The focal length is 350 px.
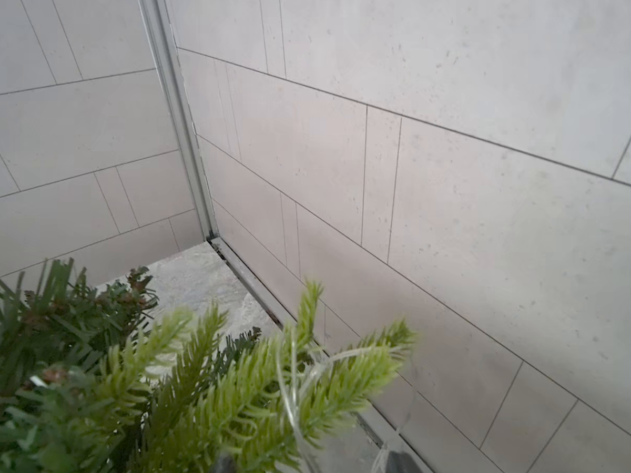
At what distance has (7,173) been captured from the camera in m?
0.56

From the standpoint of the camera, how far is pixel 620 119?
6.44 inches

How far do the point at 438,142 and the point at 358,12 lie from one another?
107 mm

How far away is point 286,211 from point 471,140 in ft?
0.94

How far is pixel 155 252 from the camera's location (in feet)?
2.47

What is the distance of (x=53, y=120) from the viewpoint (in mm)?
574

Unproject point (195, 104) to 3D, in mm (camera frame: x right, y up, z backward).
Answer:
(-211, 212, -633)

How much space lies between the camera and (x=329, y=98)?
32.7cm

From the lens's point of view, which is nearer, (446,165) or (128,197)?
(446,165)

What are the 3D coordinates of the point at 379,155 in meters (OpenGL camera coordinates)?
(0.052, 0.060, -0.297)

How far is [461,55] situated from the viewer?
8.41 inches

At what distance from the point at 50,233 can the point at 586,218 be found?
0.76m

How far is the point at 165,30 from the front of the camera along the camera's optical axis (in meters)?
0.60

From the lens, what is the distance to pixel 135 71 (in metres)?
0.61

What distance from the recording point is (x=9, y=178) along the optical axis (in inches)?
22.38

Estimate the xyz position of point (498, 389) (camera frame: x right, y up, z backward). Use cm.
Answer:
(14.6, -11.5, -27.5)

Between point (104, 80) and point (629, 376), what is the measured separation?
72.4cm

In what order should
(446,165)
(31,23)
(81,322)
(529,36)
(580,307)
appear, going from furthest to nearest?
(31,23)
(446,165)
(580,307)
(529,36)
(81,322)

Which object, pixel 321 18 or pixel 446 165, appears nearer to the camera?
pixel 446 165

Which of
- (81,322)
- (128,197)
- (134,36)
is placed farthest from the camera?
(128,197)

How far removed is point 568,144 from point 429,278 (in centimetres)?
14.1

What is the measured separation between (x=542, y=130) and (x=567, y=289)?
8.7 centimetres

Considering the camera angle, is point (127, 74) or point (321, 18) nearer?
point (321, 18)
